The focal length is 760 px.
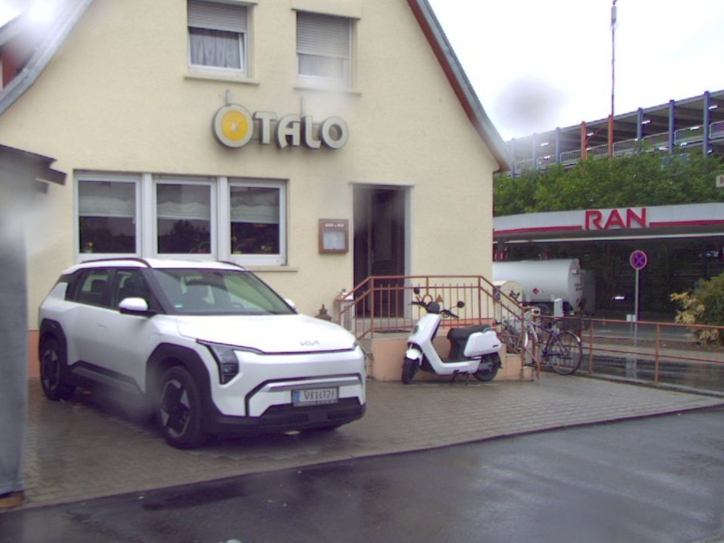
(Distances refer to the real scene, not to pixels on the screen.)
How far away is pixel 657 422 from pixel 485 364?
108 inches

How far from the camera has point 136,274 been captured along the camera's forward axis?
7182 millimetres

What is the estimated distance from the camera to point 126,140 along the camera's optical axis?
1036cm

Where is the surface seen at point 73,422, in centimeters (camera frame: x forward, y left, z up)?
(675, 270, -137)

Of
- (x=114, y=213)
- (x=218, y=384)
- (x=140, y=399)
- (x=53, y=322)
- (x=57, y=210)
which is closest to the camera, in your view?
(x=218, y=384)

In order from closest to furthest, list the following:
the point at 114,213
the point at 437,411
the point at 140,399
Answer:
the point at 140,399 → the point at 437,411 → the point at 114,213

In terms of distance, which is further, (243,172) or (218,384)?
(243,172)

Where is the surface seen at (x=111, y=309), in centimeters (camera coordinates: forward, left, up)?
(723, 248, -36)

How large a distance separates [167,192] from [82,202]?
4.29ft

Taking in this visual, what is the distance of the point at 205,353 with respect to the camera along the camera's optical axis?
19.4 ft

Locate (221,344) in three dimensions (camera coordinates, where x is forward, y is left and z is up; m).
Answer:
(5.99, 1.12, -0.57)

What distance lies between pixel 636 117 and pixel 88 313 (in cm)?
6375

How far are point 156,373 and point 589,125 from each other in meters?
64.6

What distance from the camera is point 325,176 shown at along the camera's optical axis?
12.0 m

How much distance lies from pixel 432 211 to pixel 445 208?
10.9 inches

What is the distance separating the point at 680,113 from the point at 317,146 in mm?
58324

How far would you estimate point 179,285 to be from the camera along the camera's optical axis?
29.6 feet

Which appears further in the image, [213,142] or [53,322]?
[213,142]

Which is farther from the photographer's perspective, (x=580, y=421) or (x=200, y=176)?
(x=200, y=176)

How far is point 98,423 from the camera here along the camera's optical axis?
6.77 meters

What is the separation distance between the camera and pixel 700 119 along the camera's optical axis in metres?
65.6

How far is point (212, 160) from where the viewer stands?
11041 millimetres

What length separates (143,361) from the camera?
662 cm
